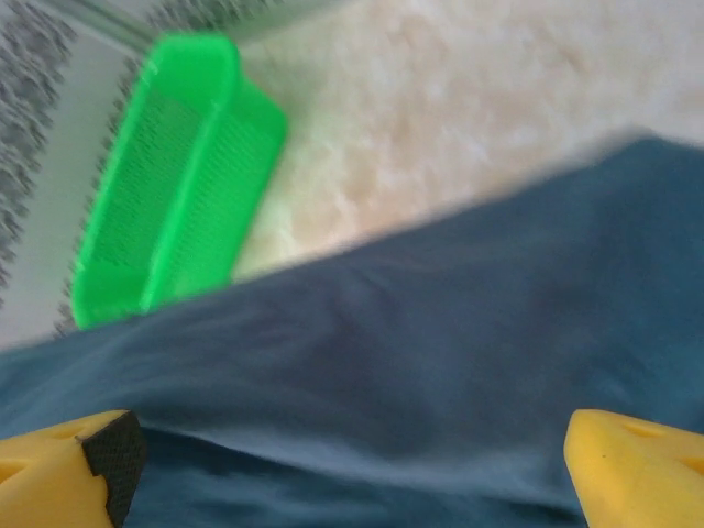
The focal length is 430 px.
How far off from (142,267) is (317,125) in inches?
14.34

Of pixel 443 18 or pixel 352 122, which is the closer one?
pixel 443 18

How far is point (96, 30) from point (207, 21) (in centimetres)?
15.7

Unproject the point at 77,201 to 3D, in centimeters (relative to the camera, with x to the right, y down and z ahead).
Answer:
(-37.7, -9.2, 58.9)

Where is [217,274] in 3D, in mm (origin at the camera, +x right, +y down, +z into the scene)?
(-148, 6, 475)

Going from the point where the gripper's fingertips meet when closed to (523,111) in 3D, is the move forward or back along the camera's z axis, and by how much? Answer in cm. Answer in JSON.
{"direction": "forward", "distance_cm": 19.7}

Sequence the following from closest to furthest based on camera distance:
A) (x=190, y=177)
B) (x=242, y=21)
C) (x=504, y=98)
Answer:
(x=504, y=98) → (x=190, y=177) → (x=242, y=21)

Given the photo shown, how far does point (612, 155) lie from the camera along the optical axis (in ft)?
0.783

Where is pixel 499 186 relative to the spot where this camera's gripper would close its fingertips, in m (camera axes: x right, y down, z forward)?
(0.099, -0.091, 0.199)

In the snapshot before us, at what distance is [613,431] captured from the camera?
0.078 m

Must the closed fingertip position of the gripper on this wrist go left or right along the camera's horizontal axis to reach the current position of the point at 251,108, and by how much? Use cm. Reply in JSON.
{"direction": "left", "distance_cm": 9.8}

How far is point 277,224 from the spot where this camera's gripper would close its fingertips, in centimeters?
38.1

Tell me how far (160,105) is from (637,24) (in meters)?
0.536

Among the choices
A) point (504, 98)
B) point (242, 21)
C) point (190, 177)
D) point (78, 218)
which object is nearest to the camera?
point (504, 98)

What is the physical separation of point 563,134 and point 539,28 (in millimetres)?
84

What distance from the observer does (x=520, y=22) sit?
0.996 feet

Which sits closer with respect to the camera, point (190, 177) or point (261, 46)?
point (190, 177)

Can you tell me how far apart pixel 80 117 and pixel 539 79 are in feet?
1.893

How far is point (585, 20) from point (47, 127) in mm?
611

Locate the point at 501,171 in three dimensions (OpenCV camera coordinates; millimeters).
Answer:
(101, -67, 294)

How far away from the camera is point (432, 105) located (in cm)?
34.5

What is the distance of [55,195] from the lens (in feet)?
1.868

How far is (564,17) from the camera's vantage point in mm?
282

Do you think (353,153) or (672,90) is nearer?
(672,90)

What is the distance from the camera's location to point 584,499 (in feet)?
0.286

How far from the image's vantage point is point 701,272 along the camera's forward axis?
0.195m

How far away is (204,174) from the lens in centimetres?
39.9
